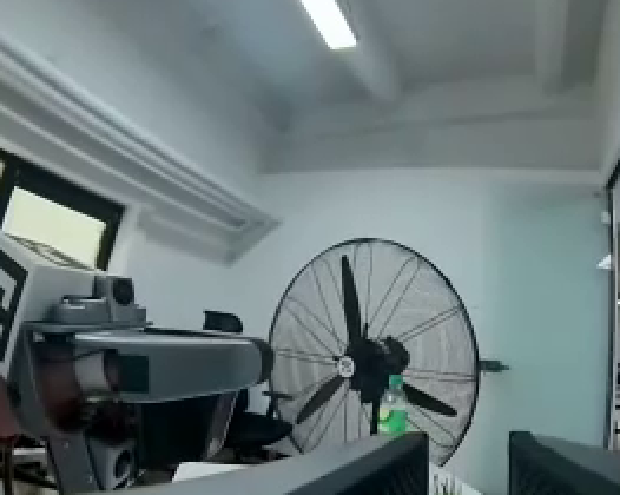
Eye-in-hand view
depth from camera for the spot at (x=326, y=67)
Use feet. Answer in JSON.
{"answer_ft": 10.4}
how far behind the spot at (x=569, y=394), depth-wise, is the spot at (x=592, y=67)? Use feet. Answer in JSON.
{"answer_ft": 1.4}
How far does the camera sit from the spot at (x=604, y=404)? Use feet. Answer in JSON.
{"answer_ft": 5.2}
